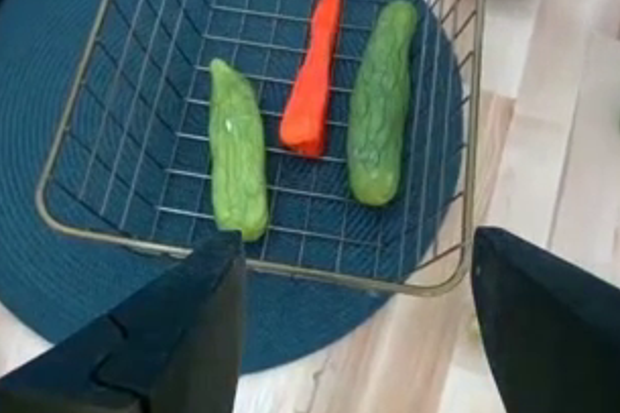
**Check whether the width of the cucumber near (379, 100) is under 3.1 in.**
Yes

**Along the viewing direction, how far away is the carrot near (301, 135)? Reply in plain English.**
From the look of it, the carrot near (301, 135) is 17.9 in from the camera.

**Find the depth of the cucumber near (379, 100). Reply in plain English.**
In this image, the depth of the cucumber near (379, 100) is roughly 17.8 in.

